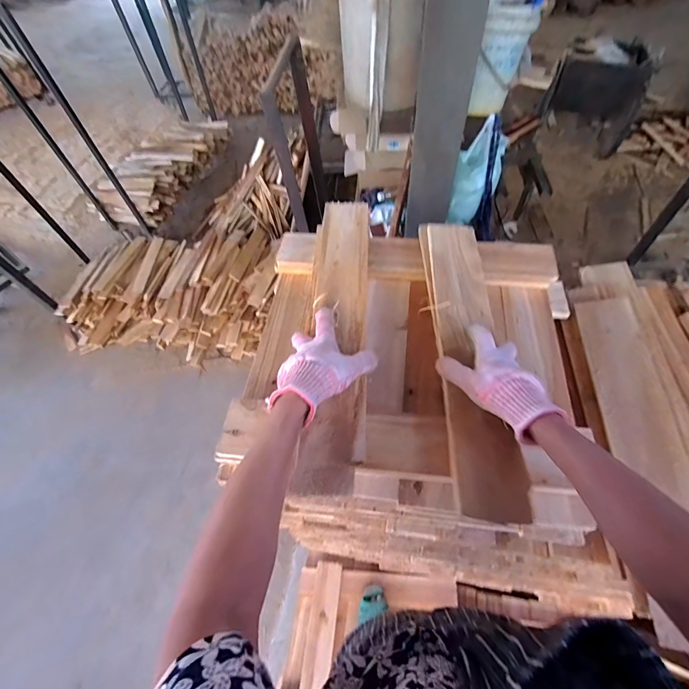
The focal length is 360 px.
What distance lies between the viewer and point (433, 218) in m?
1.069

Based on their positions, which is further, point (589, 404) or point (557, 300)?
point (557, 300)

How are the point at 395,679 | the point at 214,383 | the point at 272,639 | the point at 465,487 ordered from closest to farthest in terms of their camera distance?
the point at 395,679 < the point at 465,487 < the point at 272,639 < the point at 214,383

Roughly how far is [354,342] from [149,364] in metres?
2.218

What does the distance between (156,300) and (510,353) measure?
79.18 inches

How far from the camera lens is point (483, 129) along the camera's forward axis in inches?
43.39

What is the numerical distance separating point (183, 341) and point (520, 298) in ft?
6.475

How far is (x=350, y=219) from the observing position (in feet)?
2.164

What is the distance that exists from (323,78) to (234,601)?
1732 millimetres

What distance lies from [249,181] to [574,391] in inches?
99.21

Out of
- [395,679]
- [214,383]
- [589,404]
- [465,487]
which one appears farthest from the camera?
[214,383]

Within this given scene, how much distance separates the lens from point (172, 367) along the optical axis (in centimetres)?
233.8

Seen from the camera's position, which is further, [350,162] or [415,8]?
[350,162]

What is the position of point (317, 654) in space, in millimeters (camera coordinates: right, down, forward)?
(-79, 899, 1056)

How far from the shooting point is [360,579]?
3.826ft

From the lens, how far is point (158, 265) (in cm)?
214.6

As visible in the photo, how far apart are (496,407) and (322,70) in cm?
153.6

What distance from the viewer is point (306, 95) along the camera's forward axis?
4.713ft

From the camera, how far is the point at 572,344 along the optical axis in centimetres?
65.0

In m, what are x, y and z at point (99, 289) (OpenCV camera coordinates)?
(-1.387, -0.313, 2.059)

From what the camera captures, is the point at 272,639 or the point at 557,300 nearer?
the point at 557,300

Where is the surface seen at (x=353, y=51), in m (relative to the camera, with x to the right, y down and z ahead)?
(0.024, -0.830, 1.033)

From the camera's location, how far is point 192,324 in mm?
1990
